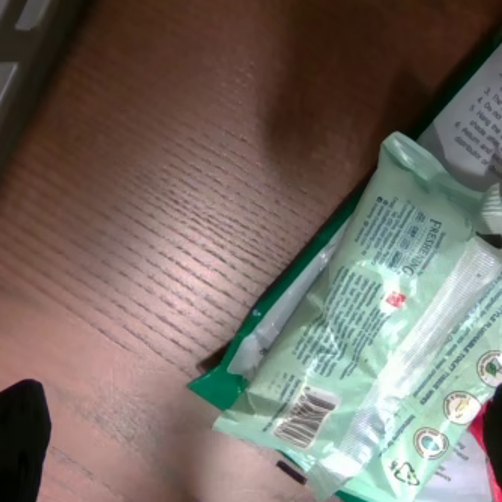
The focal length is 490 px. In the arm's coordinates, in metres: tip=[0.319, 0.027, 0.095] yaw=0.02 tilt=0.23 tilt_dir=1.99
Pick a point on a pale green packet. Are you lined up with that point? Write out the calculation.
Pale green packet: pixel (430, 310)
Where the gripper would land: (283, 255)
Error right in the image ≈ 0.051 m
Error up in the image ≈ -0.007 m
Image right, in the arm's axes = (cos(yaw), sin(yaw)) = (cos(0.02), sin(0.02)) = (1.000, 0.020)
Image up, in the arm's axes = (-sin(yaw), cos(yaw)) = (-0.020, 1.000)
Move = error right × image right + error up × image up = 0.051 × (1.000, 0.020) + (-0.007) × (-0.020, 1.000) = (0.051, -0.006) m
New position = tip + move = (0.319, 0.027) + (0.051, -0.006) = (0.370, 0.021) m
Length of the move = √(0.051² + (-0.006)²) = 0.051 m
Lined up (within 0.02 m)? 0.051 ≥ 0.02, so no
